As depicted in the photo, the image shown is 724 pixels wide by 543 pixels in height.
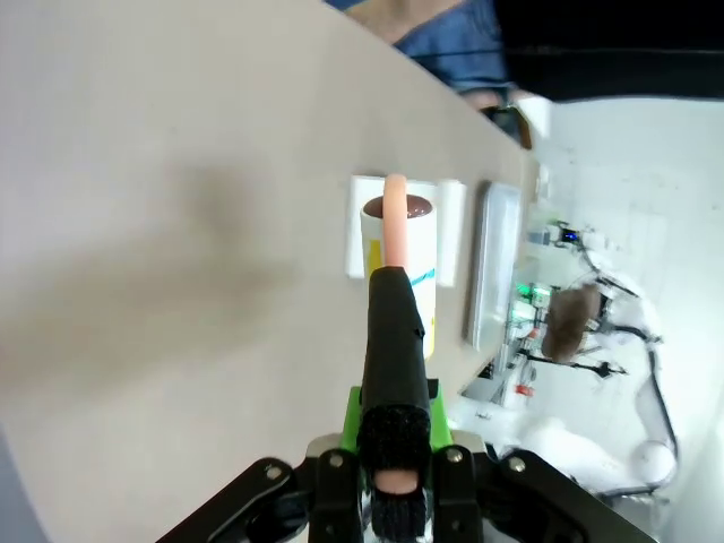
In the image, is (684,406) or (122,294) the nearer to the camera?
(122,294)

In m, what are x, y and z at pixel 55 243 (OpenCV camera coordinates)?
(-0.167, -0.019, 0.180)

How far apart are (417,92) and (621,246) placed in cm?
348.3

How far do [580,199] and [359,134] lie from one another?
141.24 inches

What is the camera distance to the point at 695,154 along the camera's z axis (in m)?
2.638

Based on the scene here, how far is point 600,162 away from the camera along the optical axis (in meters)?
3.180

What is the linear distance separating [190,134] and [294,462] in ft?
1.085

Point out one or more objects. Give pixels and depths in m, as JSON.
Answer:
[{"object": "roller", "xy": [398, 242], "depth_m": 0.204}, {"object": "table", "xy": [171, 226], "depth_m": 0.245}]

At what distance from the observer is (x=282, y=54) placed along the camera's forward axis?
294 mm

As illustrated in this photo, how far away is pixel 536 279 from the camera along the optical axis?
110.60 inches

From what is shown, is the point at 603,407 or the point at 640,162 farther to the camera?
the point at 603,407

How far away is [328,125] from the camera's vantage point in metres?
0.361

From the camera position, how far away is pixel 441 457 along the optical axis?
0.105 meters

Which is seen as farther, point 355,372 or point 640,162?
point 640,162

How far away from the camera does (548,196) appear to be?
2402mm

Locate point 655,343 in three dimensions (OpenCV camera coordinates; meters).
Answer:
(0.773, 0.173, 0.877)

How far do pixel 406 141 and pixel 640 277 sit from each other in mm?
3556

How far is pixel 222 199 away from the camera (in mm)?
277
